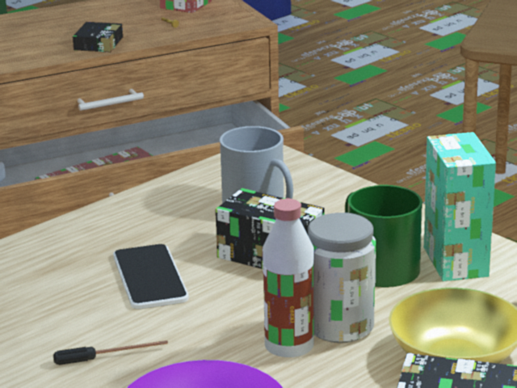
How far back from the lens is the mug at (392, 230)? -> 5.9 ft
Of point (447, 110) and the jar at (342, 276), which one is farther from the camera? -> point (447, 110)
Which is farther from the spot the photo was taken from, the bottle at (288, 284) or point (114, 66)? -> point (114, 66)
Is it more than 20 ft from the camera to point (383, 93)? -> nope
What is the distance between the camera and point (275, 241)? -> 5.4 ft
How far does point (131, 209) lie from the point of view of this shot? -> 6.7 ft
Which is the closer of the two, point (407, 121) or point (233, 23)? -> point (233, 23)
